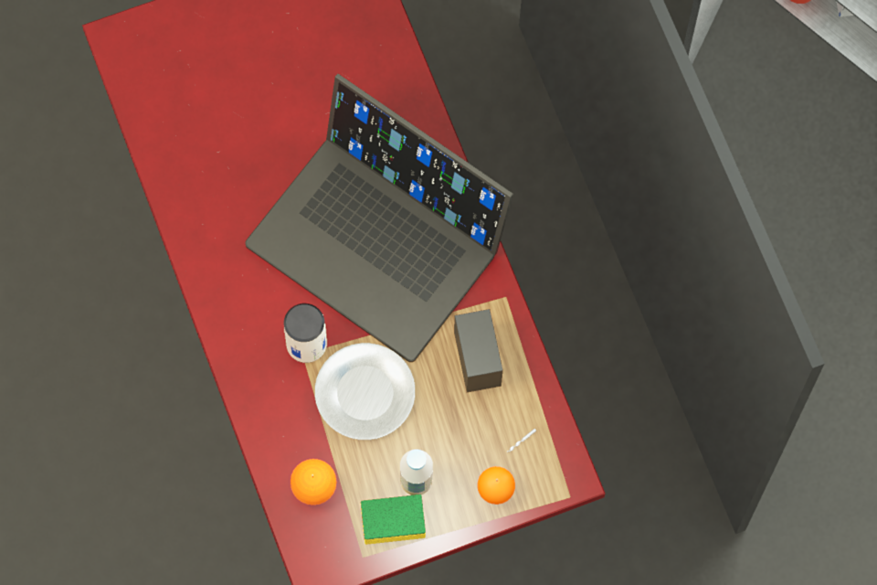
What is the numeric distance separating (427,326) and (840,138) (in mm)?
1248

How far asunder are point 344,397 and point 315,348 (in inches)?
3.97

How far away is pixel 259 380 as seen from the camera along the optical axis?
186.21 inches

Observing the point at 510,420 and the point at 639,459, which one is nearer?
the point at 510,420

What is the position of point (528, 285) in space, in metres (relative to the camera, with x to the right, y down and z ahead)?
(0.173, -0.013, 5.532)

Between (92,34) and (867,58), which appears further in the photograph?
(867,58)

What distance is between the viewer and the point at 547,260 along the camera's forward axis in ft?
18.202

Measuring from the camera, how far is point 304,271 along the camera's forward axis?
477.7 centimetres

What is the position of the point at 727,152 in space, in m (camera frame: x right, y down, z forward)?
(0.448, -0.217, 4.465)

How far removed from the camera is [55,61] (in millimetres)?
5667

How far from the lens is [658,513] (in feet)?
17.698

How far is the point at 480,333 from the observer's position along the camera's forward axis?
4.663 metres

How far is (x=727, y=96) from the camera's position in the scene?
5.658 metres

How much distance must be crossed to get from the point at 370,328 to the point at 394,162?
0.909 feet

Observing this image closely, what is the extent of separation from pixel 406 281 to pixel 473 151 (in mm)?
892

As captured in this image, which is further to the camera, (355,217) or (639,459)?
(639,459)

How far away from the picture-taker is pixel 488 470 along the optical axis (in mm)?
4637
